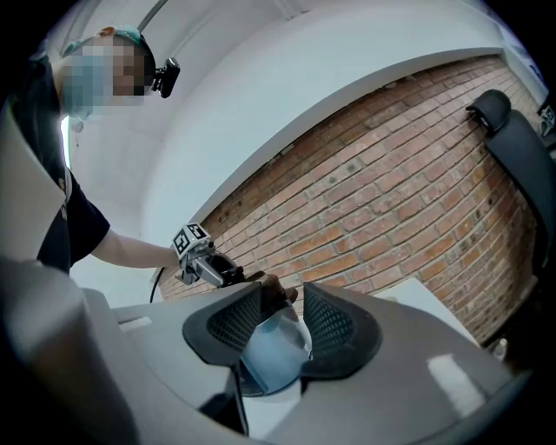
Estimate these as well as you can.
[request] please estimate depth for the surface at <257, 189>
Report lengths in inches.
[reply] 25.4 inches
[request] What depth does the camera see the surface at <294, 283> at? Report lengths in inches.
[reply] 20.9 inches
[request] Which is the more distant of the surface at <334, 127> and the surface at <379, 262>?
[reply] The surface at <334, 127>
